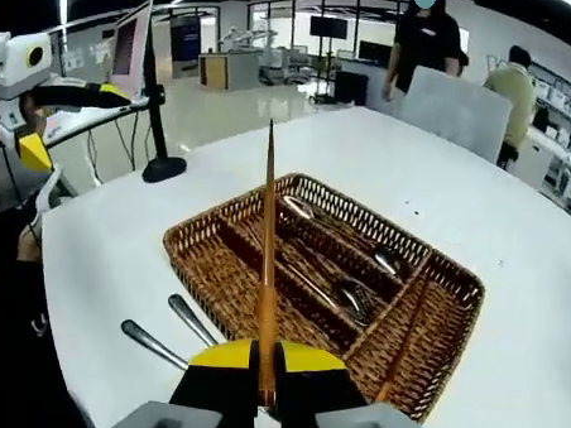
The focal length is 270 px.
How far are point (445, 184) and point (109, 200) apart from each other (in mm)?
762

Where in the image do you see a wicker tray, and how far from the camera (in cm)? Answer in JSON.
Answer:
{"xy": [224, 277], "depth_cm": 32.6}

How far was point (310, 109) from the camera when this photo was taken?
153.21 inches

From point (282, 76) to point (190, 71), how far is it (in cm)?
237.0

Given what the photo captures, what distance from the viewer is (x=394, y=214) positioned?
46.3cm

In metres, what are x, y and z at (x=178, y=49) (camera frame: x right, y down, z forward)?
(-2.431, -3.972, 5.141)

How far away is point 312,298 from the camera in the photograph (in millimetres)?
265

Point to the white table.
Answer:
[502, 261]

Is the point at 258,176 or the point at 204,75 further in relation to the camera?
the point at 204,75

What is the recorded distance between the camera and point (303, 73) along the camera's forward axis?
5.16m

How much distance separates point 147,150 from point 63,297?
8.595 feet

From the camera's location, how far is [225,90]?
4.84m

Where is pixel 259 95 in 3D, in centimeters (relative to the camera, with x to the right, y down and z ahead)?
(-43.3, -215.8, 450.3)

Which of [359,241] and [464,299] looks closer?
[464,299]

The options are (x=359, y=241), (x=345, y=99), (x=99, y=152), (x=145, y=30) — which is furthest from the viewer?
(x=345, y=99)

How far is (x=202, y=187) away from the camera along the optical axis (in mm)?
499

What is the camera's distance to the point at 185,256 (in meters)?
0.35

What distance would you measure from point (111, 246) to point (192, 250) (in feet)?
0.47

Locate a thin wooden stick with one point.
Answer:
[267,261]

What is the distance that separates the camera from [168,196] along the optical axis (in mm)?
472
